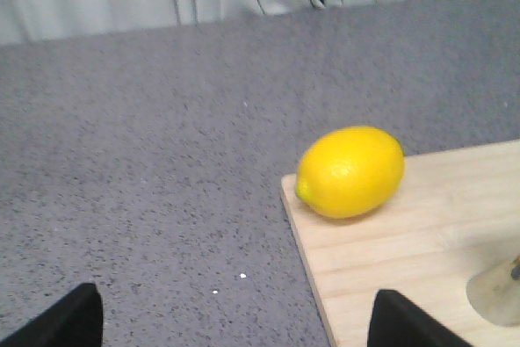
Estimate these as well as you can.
Question: If I slice the image with a vertical cut through the gripper, which piece, left or right, would contain the lemon?
(A) right
(B) left
Answer: A

Question: Pushing the wooden cutting board at [448, 224] from its right side in the image, would it travel toward the middle or the edge of the photo?
(A) the edge
(B) the middle
Answer: B

